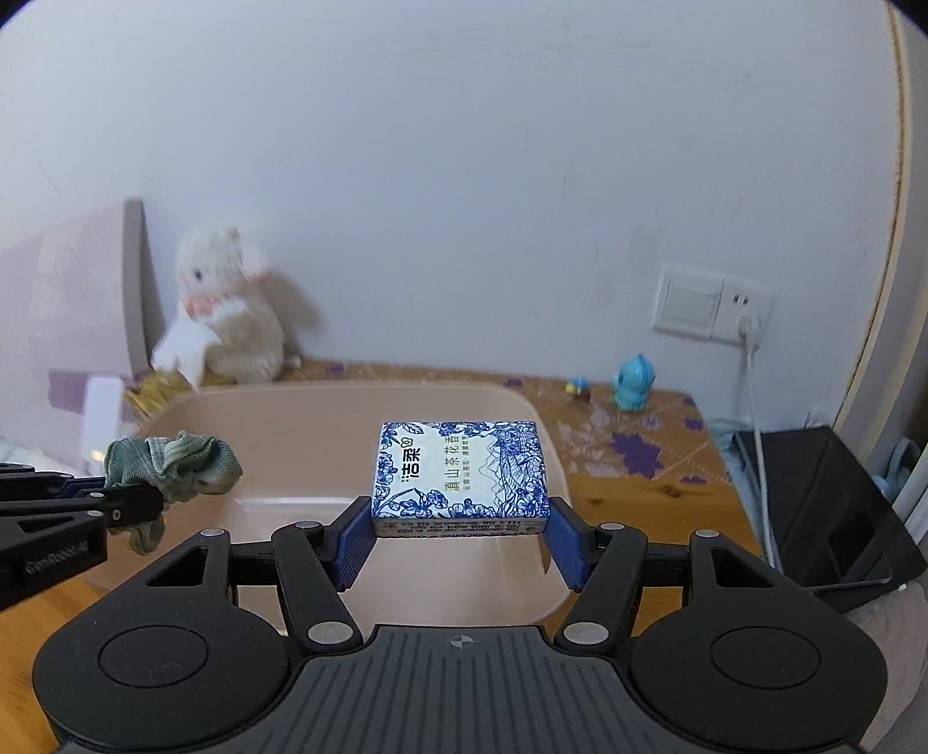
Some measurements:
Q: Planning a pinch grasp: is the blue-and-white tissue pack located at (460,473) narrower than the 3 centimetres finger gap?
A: Nope
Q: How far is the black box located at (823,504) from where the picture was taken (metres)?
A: 0.395 metres
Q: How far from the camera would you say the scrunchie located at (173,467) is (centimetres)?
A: 17.4 centimetres
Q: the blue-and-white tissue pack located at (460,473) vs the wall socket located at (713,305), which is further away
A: The wall socket
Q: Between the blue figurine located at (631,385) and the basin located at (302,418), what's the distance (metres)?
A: 0.372 metres
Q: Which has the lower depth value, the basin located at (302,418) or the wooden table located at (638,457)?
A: The basin
